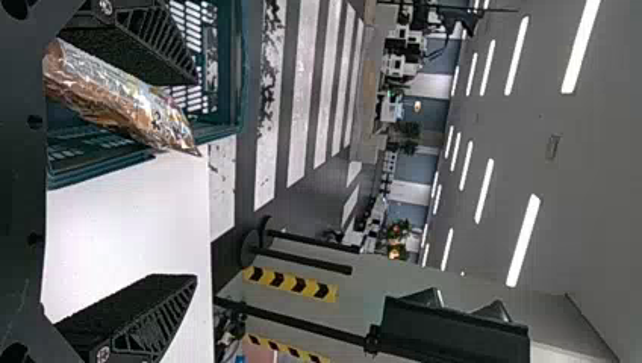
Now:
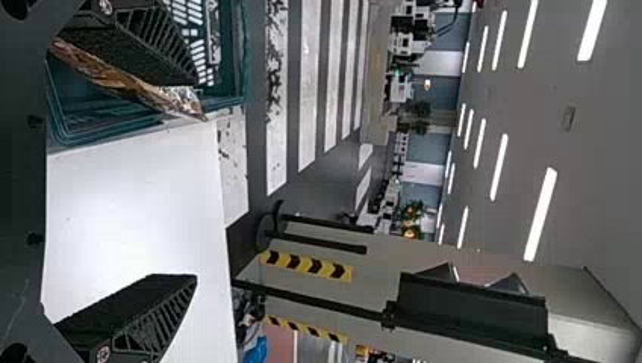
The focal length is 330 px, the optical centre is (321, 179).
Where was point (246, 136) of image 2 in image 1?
[236, 151]
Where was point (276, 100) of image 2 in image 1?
[268, 115]
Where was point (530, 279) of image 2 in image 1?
[512, 305]
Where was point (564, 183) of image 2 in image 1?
[546, 212]
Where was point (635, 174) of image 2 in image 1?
[614, 206]
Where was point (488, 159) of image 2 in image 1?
[474, 182]
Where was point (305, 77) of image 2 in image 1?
[298, 94]
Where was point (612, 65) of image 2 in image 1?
[593, 100]
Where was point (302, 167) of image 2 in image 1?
[290, 182]
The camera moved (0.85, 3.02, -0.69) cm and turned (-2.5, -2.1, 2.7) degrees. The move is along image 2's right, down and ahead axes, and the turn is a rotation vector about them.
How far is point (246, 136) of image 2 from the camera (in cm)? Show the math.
Match in image 1: (236, 151)
Lens distortion: small
Corrected for the turn = (236, 151) rotated by (2.5, 2.1, -2.7) degrees = (247, 140)
Shift in y = 140 − 136 = 4 px, too small to triangulate
Depth by eye ≈ 232.4 cm
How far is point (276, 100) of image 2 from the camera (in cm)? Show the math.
Match in image 1: (268, 115)
Lens distortion: small
Corrected for the turn = (268, 115) rotated by (2.5, 2.1, -2.7) degrees = (277, 103)
Shift in y = 103 − 100 = 3 px, too small to triangulate
Depth by eye ≈ 272.6 cm
